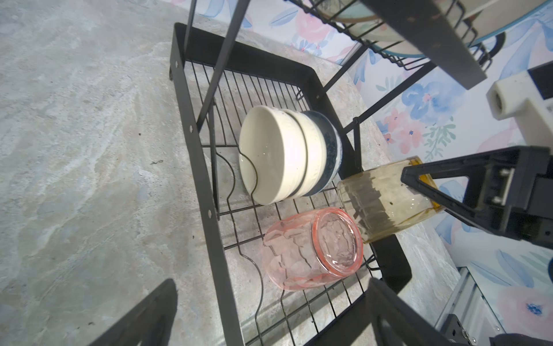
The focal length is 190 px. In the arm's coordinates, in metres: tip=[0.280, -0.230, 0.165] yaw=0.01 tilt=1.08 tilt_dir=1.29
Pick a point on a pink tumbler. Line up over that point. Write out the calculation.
Pink tumbler: pixel (314, 243)
Where the gripper would land: (202, 297)
Gap right in the image ~ 0.071 m
Gap up in the image ~ 0.038 m
Image right, in the arm's axes = (cos(yaw), sin(yaw)) = (cos(0.01), sin(0.01)) = (1.000, 0.010)
Image up, in the arm's axes = (-sin(yaw), cos(yaw)) = (-0.010, 1.000)
Move = gap right * image right + gap up * image up = 0.071 * (1.000, 0.010) + 0.038 * (-0.010, 1.000) = (0.071, 0.039) m
New position = tip + move = (0.280, -0.230) + (0.071, 0.039) = (0.351, -0.191) m
Distance to move = sqrt(0.071**2 + 0.039**2) = 0.081 m
Lined up before moving (within 0.02 m)? 0.081 >= 0.02, so no
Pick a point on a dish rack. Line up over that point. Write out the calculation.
Dish rack: pixel (244, 87)
Where the gripper would land: (202, 297)
Gap right in the image ~ 0.023 m
Gap up in the image ~ 0.337 m
Image right, in the arm's axes = (cos(yaw), sin(yaw)) = (cos(0.01), sin(0.01)) = (1.000, 0.010)
Image up, in the arm's axes = (-sin(yaw), cos(yaw)) = (-0.010, 1.000)
Move = gap right * image right + gap up * image up = 0.023 * (1.000, 0.010) + 0.337 * (-0.010, 1.000) = (0.020, 0.337) m
New position = tip + move = (0.280, -0.230) + (0.020, 0.337) = (0.300, 0.107) m
Distance to move = sqrt(0.020**2 + 0.337**2) = 0.338 m
Lined up before moving (within 0.02 m)? 0.338 >= 0.02, so no
